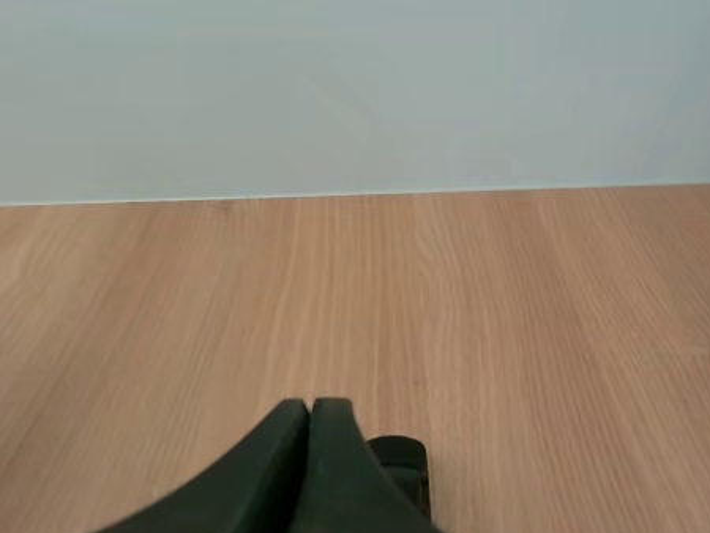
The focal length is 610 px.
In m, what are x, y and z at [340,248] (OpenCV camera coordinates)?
(-0.009, -0.011, 0.384)

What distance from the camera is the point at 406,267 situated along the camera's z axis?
36.4 centimetres

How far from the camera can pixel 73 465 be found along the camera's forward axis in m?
0.265

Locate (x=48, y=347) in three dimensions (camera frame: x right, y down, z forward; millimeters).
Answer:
(-161, 43, 327)

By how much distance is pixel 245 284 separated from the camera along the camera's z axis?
36.0cm

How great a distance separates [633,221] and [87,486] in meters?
0.338

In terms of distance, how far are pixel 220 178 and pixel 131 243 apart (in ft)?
0.241

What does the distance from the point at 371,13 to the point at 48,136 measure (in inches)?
9.06

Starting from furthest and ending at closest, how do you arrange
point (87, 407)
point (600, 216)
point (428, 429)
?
point (600, 216), point (87, 407), point (428, 429)

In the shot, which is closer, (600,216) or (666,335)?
(666,335)

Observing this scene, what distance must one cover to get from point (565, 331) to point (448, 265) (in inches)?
3.20

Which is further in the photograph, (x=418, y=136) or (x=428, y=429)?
(x=418, y=136)

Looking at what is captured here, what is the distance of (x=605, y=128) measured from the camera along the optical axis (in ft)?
1.288

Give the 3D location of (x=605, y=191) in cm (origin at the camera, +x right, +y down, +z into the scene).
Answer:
(17.3, -5.2, 41.3)

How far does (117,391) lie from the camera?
0.298 m

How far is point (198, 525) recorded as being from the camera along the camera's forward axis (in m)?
0.066

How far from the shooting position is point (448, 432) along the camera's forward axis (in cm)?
26.5

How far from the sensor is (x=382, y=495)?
7.8 cm

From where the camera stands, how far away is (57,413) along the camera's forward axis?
0.289 meters

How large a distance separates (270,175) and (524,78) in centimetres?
18.0

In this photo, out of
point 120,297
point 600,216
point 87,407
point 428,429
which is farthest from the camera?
point 600,216

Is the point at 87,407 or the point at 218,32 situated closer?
the point at 87,407
